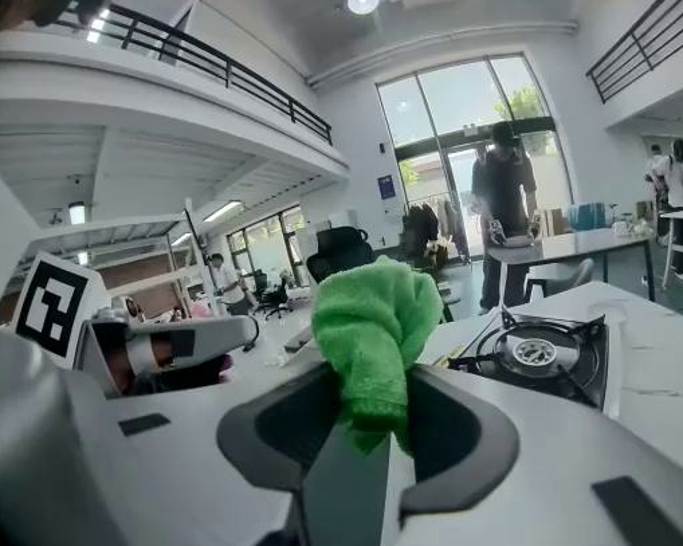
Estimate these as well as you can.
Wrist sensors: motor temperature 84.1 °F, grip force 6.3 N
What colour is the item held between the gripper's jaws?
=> It is bright green.
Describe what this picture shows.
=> A gripper holds a green cloth near a white table with a gas stove, in a bright high-ceilinged room where people stand in the background.
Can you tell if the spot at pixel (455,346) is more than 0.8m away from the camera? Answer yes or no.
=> no
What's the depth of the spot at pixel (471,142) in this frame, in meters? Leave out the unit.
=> 2.84
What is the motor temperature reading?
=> 84.1 °F
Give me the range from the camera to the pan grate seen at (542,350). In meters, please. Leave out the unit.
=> 0.21
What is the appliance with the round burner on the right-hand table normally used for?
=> Cooking or heating food
